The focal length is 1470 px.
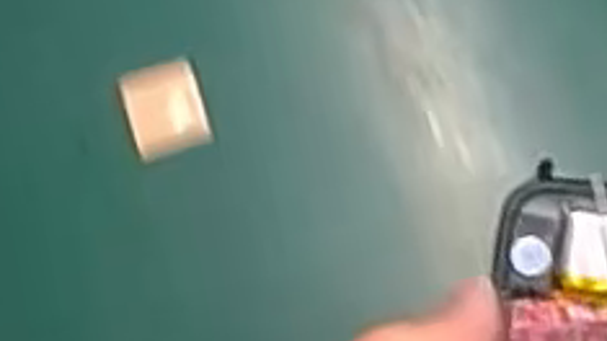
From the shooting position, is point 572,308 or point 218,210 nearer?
point 572,308

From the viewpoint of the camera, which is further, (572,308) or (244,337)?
(244,337)

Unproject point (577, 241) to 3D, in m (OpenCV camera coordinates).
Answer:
(0.052, 0.014, 0.278)

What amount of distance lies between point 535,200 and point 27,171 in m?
0.113

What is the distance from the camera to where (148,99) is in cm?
31.3

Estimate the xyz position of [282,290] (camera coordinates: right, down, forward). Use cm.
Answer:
(-0.5, 2.7, 33.2)

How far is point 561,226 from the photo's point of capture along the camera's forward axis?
27.9cm

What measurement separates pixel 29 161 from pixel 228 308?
5.4 centimetres

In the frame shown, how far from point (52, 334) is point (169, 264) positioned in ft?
0.094

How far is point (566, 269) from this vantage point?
279 mm

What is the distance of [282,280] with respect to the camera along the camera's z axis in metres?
0.332

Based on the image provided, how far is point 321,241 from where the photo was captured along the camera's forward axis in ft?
1.105

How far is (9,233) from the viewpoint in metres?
0.322

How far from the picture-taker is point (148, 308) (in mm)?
326

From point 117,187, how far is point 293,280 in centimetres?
4.4

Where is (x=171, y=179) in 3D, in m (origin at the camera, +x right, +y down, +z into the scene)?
(-0.029, 0.002, 0.332)

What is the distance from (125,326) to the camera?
324 mm

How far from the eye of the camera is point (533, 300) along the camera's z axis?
28.0cm

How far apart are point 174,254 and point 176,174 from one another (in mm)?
18
